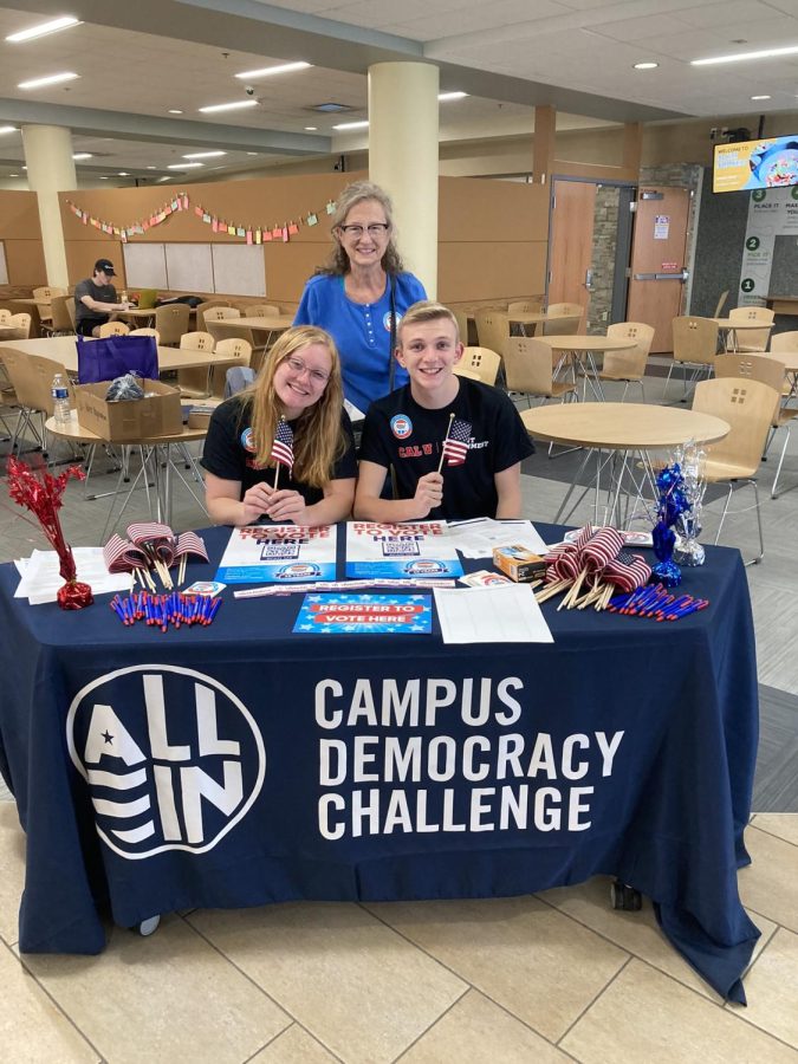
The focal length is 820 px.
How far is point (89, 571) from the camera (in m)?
1.63
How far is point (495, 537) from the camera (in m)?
1.89
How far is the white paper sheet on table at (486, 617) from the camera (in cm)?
147.5
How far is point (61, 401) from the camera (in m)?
3.60
